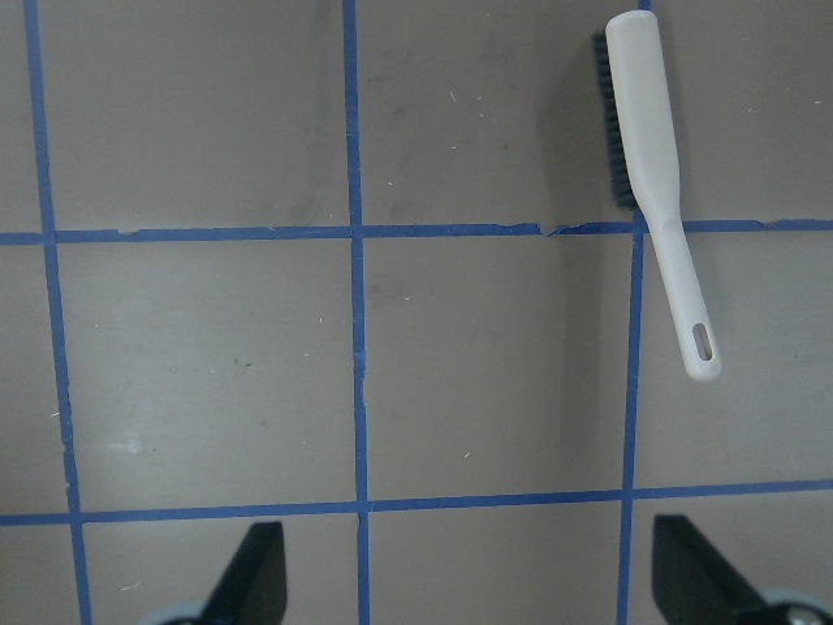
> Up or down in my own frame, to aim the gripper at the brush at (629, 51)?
up
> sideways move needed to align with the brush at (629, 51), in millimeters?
140 mm to the right
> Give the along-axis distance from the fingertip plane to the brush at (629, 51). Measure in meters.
0.311 m
